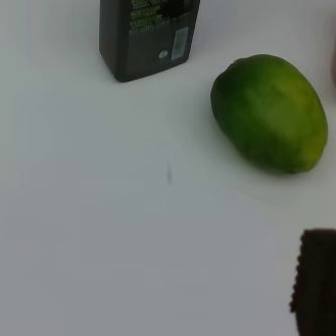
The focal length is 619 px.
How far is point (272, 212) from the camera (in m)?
0.340
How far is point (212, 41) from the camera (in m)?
0.425
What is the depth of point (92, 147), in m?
0.371
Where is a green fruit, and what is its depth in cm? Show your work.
Position in the image: (270, 113)
Endpoints: (231, 63), (314, 167)
Size in pixels = √((314 − 231)² + (167 − 63)²) = 133 px
Real size ≈ 7.2 cm
Depth = focal length × real size / size in pixels = 619 × 7.2 / 133 = 33.5 cm
